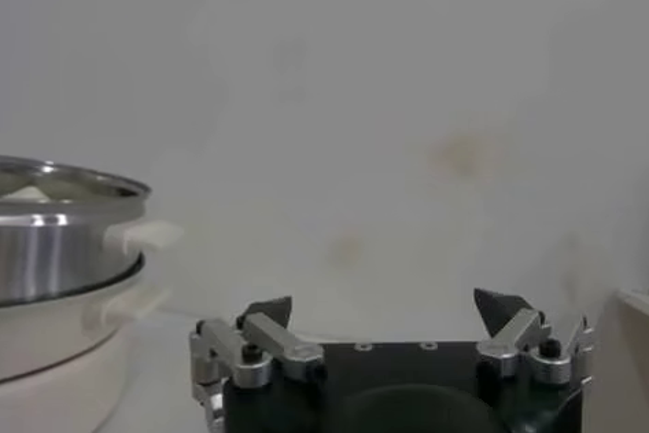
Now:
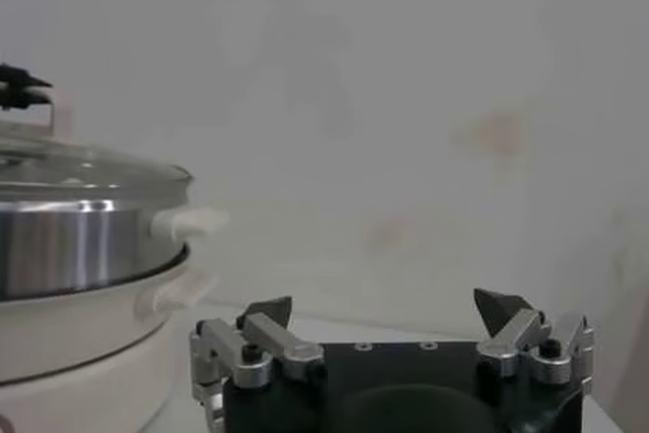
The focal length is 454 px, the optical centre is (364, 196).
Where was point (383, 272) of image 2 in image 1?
[343, 285]
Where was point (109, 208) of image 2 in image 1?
[62, 222]
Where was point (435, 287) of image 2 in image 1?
[393, 301]
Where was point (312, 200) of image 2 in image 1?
[276, 212]
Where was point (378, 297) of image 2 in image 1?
[337, 309]
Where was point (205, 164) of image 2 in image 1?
[172, 172]
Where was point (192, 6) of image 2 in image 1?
[166, 16]
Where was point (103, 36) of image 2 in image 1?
[74, 41]
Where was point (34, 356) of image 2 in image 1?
out of view
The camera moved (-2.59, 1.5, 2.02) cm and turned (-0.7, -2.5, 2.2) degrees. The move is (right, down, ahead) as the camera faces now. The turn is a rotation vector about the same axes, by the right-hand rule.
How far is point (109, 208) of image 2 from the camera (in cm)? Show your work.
Match in image 1: (62, 222)
Lens distortion: small
With the camera's turn undone = (62, 222) rotated by (0.7, 2.5, -2.2) degrees = (91, 227)
Disparity in y = 227 - 208 = 19 px
Pixels from centre = 227 - 196 = 31 px
Depth = (focal length × move down - pixels from centre × move ahead) / disparity = (454 × 1.5 - 31 × 2.02) / 19 = (681 - 62.62) / 19 = 618.38 / 19 = 32.5 cm
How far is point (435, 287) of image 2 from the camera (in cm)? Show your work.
Match in image 1: (393, 301)
Lens distortion: small
With the camera's turn undone = (393, 301) rotated by (0.7, 2.5, -2.2) degrees = (417, 294)
Disparity in x = 417 - 435 = -18 px
Pixels from centre = 417 - 364 = 53 px
Depth = (focal length × move right - pixels from centre × move ahead) / disparity = (454 × (-2.59) - 53 × 2.02) / (-18) = (-1175.86 - 107.06) / (-18) = -1282.92 / (-18) = 71.3 cm
